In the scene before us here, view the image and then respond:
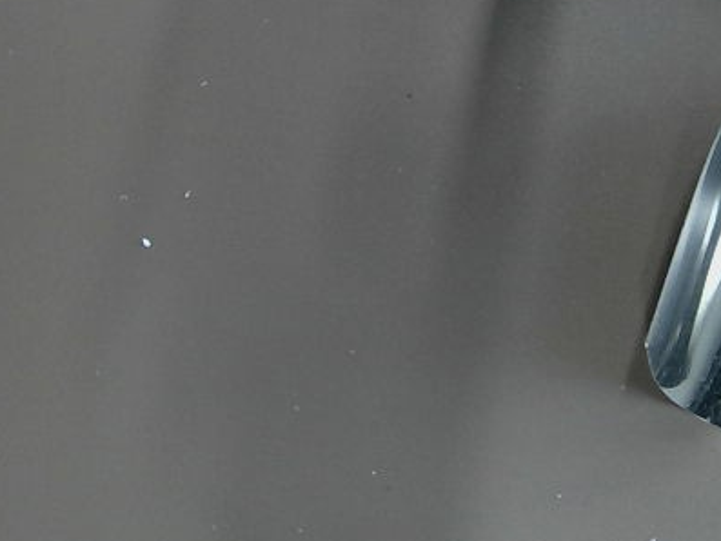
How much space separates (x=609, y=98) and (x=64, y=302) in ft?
0.706

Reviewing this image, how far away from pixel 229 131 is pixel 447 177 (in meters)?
0.083

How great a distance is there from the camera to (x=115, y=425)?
32.3 centimetres

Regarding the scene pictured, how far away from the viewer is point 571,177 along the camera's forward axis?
0.298m

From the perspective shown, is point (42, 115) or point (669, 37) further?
point (42, 115)

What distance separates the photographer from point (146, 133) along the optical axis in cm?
32.3

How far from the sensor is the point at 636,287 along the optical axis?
0.294m

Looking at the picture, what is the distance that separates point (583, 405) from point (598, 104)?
109mm

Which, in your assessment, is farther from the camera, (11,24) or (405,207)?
(11,24)

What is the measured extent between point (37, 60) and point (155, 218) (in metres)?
0.077

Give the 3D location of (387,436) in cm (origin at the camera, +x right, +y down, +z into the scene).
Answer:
(1.0, 6.0, 30.7)

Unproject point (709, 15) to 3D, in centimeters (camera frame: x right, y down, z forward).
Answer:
(12.7, -9.3, 29.2)

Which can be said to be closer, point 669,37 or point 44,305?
point 669,37

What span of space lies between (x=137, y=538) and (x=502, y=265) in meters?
0.165

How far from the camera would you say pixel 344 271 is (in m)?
0.311

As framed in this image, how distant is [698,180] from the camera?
11.47 inches

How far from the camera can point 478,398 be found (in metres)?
0.302

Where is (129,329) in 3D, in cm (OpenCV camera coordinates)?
(-8.4, 2.1, 32.3)

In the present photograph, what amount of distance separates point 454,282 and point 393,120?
6.4 cm

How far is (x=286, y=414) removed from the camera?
313 millimetres

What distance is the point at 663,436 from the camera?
0.292 meters
